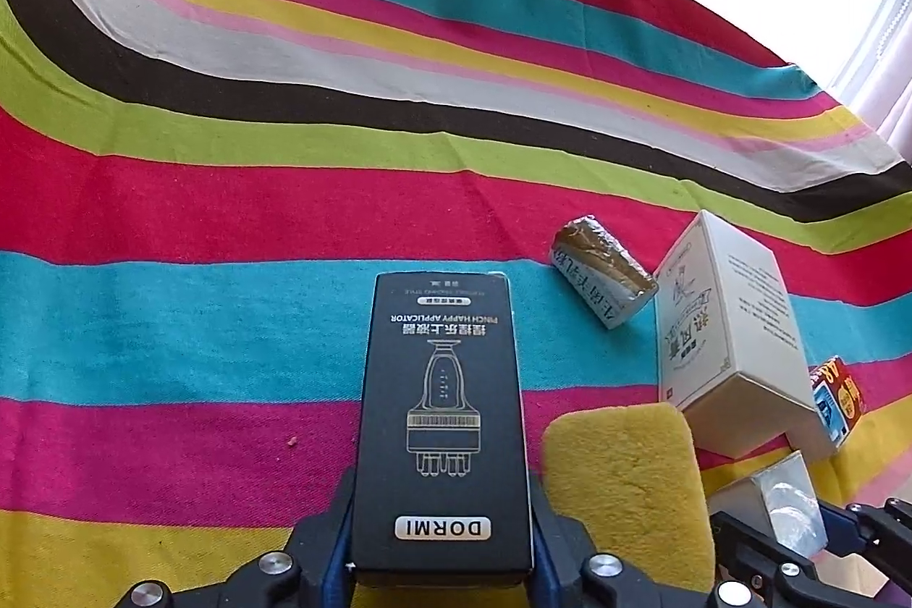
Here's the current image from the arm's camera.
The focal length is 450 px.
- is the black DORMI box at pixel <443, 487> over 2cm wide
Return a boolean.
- True
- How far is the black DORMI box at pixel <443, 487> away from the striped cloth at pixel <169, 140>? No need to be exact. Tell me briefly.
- That's roughly 23cm.
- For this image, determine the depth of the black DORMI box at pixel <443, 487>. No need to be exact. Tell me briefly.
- Approximately 9cm.
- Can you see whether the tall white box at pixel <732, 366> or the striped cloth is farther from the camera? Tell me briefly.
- My answer is the striped cloth.
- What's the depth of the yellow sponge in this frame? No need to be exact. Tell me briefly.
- 12cm or so.
